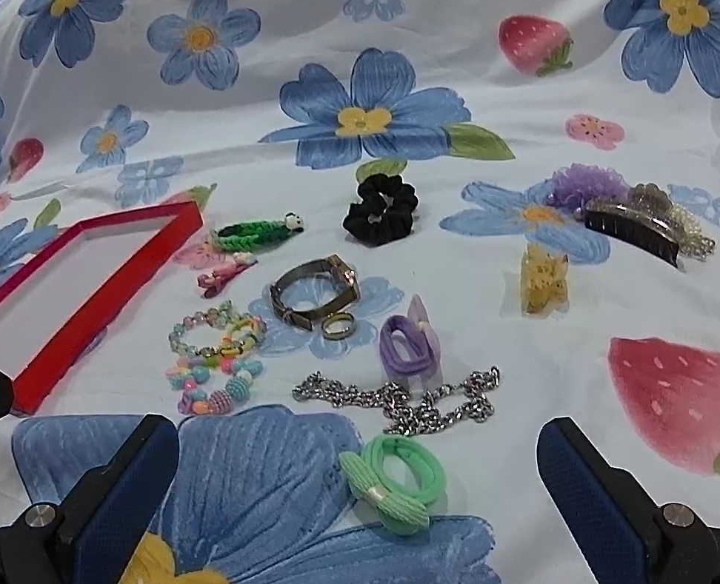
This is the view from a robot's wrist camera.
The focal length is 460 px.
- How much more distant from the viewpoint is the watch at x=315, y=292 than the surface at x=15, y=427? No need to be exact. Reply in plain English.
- 5 in, approximately.
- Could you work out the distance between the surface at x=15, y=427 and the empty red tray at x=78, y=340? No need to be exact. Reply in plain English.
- Straight line: 4 in.
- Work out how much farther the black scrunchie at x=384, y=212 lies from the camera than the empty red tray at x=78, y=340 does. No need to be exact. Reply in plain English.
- Approximately 3 in.
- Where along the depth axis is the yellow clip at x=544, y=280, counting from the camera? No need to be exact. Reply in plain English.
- Close to 11 in.
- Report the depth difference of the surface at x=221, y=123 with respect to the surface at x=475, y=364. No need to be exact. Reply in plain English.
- 15 in more distance.
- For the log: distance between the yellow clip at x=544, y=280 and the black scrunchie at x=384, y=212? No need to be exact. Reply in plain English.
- Estimated: 6 in.
